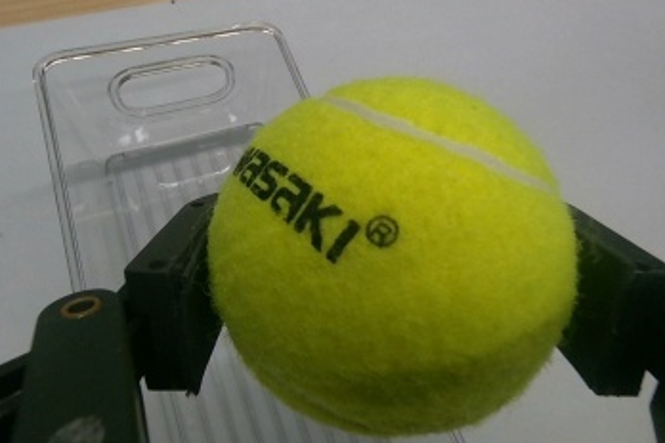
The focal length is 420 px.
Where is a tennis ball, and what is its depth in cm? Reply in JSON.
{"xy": [390, 251], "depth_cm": 4.3}
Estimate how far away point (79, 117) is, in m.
0.193
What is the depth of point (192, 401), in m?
0.197
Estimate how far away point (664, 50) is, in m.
0.344
